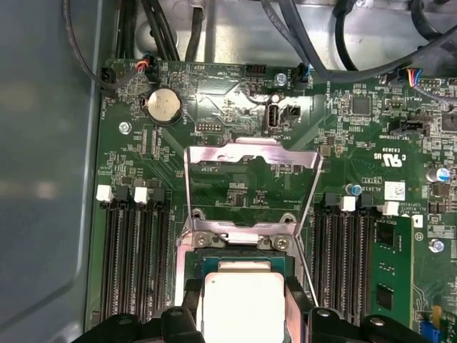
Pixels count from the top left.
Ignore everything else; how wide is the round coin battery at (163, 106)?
about 1.9 cm
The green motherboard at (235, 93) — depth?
about 17.6 cm
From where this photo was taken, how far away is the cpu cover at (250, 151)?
about 12.3 cm
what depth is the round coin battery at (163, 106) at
about 16.8 cm
